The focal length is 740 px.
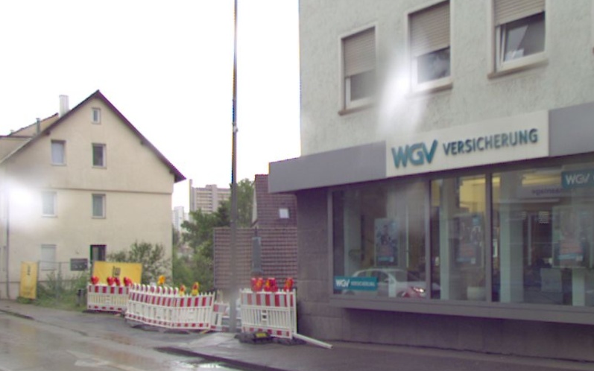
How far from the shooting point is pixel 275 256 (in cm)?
3825

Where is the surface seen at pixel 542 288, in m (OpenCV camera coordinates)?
(4.22, 1.72, 12.61)

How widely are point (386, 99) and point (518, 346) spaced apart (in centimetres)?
523

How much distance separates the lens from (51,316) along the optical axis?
93.6ft

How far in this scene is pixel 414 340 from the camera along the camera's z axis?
1332cm

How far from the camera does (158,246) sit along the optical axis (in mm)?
45146

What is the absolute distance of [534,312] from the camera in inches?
430

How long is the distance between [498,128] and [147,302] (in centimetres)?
1449

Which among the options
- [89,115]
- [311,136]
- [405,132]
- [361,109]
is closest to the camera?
[405,132]

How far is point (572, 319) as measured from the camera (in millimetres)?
10383

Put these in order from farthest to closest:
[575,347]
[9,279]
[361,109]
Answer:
[9,279], [361,109], [575,347]

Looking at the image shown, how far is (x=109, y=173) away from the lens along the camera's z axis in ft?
144

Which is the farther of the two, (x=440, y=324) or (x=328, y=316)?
(x=328, y=316)

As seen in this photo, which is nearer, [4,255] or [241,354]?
[241,354]

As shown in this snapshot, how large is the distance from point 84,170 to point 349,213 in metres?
31.2

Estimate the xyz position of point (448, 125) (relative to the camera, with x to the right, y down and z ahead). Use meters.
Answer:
(2.64, -1.00, 13.02)

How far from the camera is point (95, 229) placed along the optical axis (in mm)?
43243

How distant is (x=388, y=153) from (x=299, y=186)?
2.67 m

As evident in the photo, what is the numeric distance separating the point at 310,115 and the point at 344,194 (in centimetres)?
204

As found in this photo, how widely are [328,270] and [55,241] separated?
30.2 meters

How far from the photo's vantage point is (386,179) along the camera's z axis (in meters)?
13.5

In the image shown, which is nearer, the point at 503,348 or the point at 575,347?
the point at 575,347

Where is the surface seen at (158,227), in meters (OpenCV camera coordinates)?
(-8.39, 2.48, 45.23)
